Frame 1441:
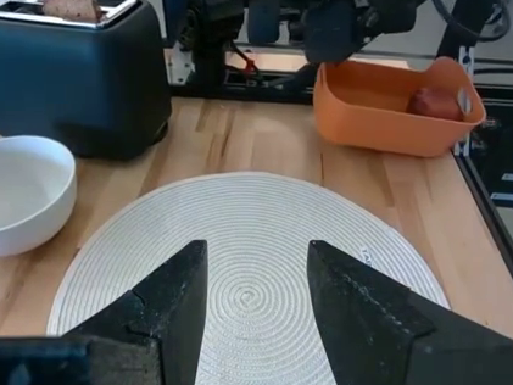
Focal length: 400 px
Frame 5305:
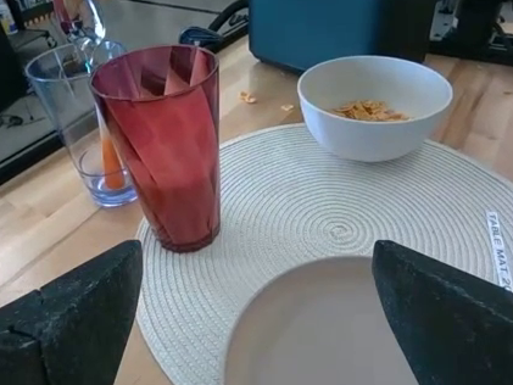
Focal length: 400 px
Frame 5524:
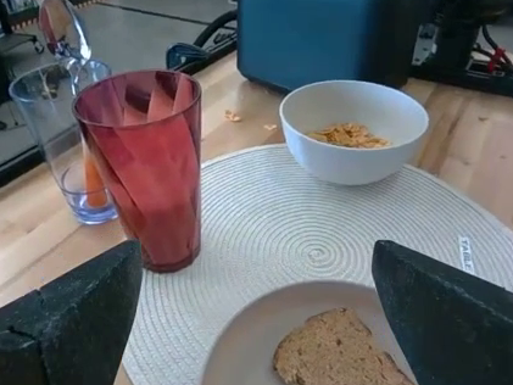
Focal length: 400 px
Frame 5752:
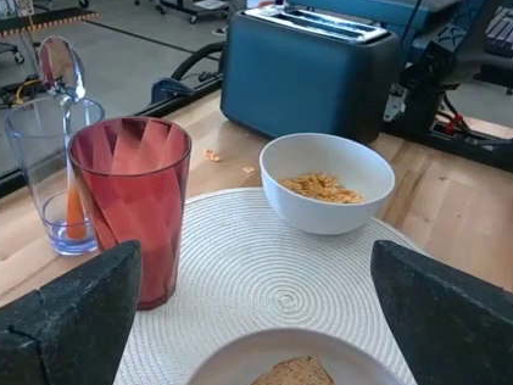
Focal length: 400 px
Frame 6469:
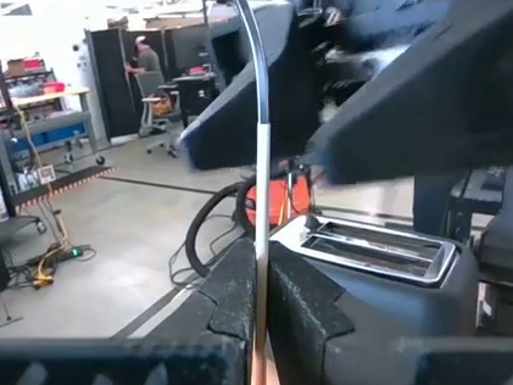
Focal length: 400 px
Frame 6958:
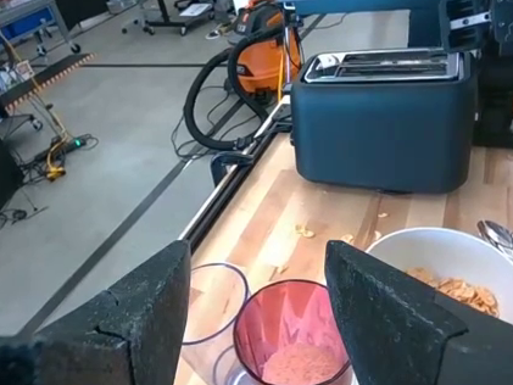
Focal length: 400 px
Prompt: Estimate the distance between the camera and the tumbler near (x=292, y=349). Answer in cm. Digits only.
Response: 35.0

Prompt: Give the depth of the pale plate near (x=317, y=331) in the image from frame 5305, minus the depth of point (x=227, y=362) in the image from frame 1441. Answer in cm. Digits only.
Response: -5.6

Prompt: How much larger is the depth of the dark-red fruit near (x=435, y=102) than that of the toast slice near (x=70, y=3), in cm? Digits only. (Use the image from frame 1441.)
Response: 15.5

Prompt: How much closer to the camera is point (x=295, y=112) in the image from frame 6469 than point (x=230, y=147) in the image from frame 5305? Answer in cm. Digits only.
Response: 30.7

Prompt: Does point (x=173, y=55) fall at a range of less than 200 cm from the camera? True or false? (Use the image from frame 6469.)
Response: false

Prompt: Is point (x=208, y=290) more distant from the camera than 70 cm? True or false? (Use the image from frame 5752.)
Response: false

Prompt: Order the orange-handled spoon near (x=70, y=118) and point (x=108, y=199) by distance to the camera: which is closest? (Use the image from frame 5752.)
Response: point (x=108, y=199)

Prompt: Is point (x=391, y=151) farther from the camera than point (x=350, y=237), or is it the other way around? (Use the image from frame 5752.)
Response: point (x=391, y=151)

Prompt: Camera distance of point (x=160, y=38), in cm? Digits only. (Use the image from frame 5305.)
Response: 322.8

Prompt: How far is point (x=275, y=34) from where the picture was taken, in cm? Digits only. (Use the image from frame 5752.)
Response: 53.4

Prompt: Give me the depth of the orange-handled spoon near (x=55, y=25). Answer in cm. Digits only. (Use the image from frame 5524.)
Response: 31.3

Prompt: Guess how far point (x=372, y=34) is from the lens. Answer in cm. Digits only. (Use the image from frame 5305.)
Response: 47.6

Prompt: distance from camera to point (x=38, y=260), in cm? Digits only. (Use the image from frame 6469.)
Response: 269.9

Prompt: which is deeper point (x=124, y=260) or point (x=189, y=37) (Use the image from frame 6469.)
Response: point (x=189, y=37)

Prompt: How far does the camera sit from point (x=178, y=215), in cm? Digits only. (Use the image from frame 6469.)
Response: 340.4

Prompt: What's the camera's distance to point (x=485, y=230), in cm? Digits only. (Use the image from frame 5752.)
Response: 50.3

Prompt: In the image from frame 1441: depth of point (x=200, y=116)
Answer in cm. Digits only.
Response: 60.1

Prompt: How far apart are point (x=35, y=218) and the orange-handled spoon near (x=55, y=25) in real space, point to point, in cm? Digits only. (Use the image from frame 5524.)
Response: 19.8

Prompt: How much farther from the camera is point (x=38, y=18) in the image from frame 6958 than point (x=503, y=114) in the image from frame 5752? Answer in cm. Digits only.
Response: 191.3

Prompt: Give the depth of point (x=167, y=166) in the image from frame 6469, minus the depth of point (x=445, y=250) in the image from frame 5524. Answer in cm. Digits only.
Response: 448.2

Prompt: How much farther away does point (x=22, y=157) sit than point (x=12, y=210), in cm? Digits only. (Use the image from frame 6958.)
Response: 54.3

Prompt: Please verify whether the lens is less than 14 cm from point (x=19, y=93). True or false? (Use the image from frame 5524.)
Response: false

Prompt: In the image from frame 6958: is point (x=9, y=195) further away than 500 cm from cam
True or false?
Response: false

